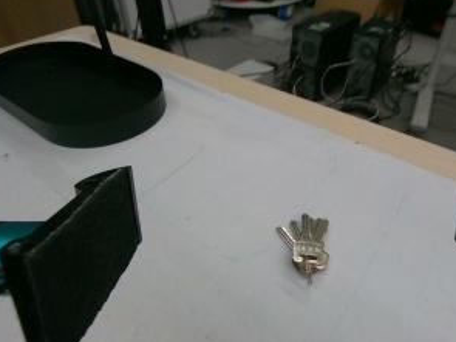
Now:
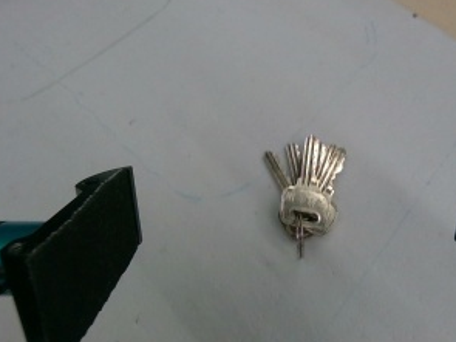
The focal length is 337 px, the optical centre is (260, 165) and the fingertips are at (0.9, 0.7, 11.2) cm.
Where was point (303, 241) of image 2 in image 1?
[310, 275]
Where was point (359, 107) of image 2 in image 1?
[331, 195]
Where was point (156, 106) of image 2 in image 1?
[202, 207]
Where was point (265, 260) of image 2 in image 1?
[287, 291]
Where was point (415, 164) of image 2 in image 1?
[373, 225]
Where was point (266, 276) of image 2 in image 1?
[290, 300]
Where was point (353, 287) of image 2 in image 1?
[348, 301]
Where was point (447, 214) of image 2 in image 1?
[401, 251]
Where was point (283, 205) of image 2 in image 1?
[294, 253]
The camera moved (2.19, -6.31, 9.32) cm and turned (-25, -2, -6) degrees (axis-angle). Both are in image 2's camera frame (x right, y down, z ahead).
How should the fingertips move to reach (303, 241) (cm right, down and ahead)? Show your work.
Match in image 1: (310, 275)
Lens distortion: small
Without the rotation = (310, 275) rotated by (25, 2, 6) degrees = (316, 130)
Shift in y = 130 - 241 = -111 px
Pixels from centre = 130 - 165 = -35 px
Depth = (focal length * move down - pixels from centre * move ahead) / shift = (337 * (-6.31) - (-35) * 9.32) / (-111) = (-2126.47 - (-326.2)) / (-111) = -1800.27 / (-111) = 16.2 cm
Right of the camera = (x - centre x) * depth / focal length = (303 - 260) * 16.2 / 337 = 2.1 cm
Down from the camera = (y - centre y) * depth / focal length = (241 - 165) * 16.2 / 337 = 3.7 cm
From the fingertips = (right, down, depth) - fingertips = (2.1, 3.7, 16.2) - (0.9, 0.7, 11.2) = (1.2, 3.0, 5.0) cm
Between the fingers? no
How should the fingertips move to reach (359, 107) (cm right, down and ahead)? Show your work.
Match in image 1: (331, 195)
Lens distortion: small
Without the rotation = (331, 195) rotated by (25, 2, 6) degrees = (352, 52)
Shift in y = 52 - 107 = -55 px
Pixels from centre = 52 - 165 = -113 px
Depth = (focal length * move down - pixels from centre * move ahead) / shift = (337 * (-6.31) - (-113) * 9.32) / (-55) = (-2126.47 - (-1053.16)) / (-55) = -1073.31 / (-55) = 19.5 cm
Right of the camera = (x - centre x) * depth / focal length = (359 - 260) * 19.5 / 337 = 5.7 cm
Down from the camera = (y - centre y) * depth / focal length = (107 - 165) * 19.5 / 337 = -3.4 cm
From the fingertips = (right, down, depth) - fingertips = (5.7, -3.4, 19.5) - (0.9, 0.7, 11.2) = (4.8, -4.1, 8.3) cm
Between the fingers? no
